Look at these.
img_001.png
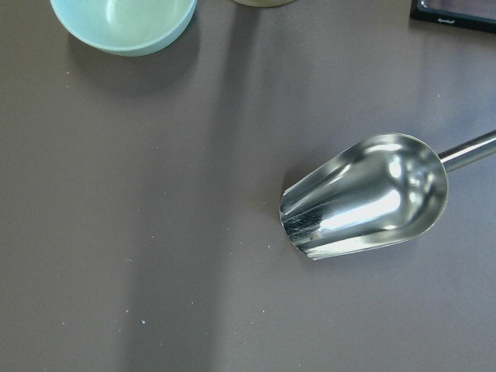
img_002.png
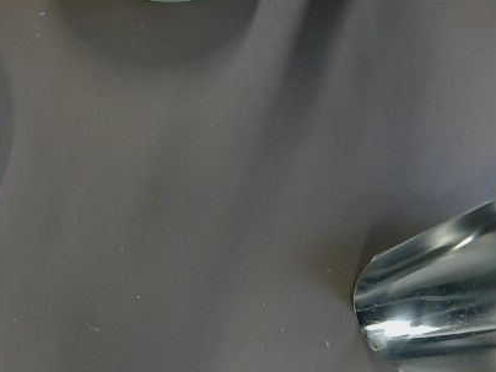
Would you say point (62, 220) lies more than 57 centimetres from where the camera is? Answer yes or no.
No.
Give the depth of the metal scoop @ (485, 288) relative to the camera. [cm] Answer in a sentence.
The z-distance from the camera to the metal scoop @ (485, 288) is 33.3 centimetres.
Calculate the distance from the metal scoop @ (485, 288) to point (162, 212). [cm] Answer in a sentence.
The metal scoop @ (485, 288) and point (162, 212) are 19.1 centimetres apart.
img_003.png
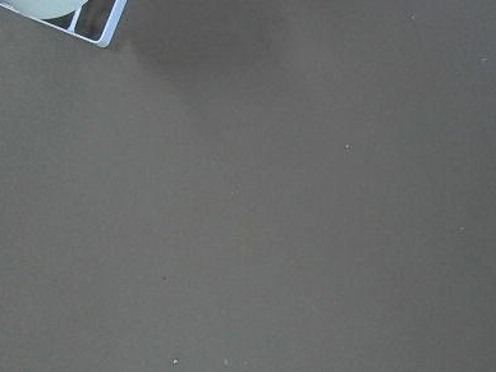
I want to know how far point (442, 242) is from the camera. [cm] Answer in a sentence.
In this image, the depth of point (442, 242) is roughly 42.1 centimetres.
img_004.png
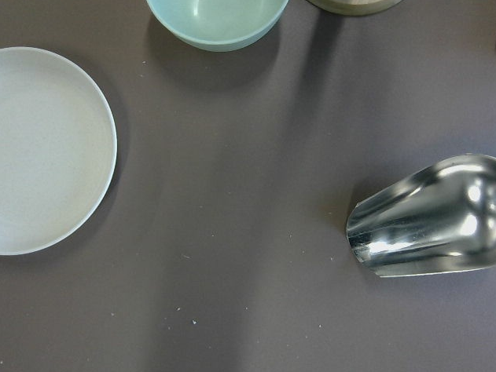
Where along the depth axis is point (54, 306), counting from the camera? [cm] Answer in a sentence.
The z-distance from the camera to point (54, 306) is 35.5 centimetres.
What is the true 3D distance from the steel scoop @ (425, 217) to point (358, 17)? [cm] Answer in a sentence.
The steel scoop @ (425, 217) and point (358, 17) are 21.0 centimetres apart.
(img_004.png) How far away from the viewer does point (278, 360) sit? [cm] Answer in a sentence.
Point (278, 360) has a depth from the camera of 34.1 centimetres.
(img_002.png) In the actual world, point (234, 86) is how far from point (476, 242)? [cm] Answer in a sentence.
The real-world distance between point (234, 86) and point (476, 242) is approximately 16.9 centimetres.
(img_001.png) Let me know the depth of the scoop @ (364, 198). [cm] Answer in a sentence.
The depth of the scoop @ (364, 198) is 33.8 centimetres.
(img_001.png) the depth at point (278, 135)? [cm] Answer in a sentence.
Point (278, 135) is at a depth of 36.2 centimetres.
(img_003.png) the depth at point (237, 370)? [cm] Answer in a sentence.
Point (237, 370) appears at a camera distance of 44.2 centimetres.
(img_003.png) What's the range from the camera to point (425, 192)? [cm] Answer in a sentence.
In camera coordinates, point (425, 192) has a depth of 42.4 centimetres.
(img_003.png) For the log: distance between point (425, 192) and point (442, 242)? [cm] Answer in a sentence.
The Euclidean distance from point (425, 192) to point (442, 242) measures 3.8 centimetres.
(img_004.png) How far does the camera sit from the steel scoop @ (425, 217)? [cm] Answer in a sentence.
The distance from the camera to the steel scoop @ (425, 217) is 32.9 centimetres.
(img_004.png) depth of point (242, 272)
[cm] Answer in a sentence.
Point (242, 272) appears at a camera distance of 35.0 centimetres.
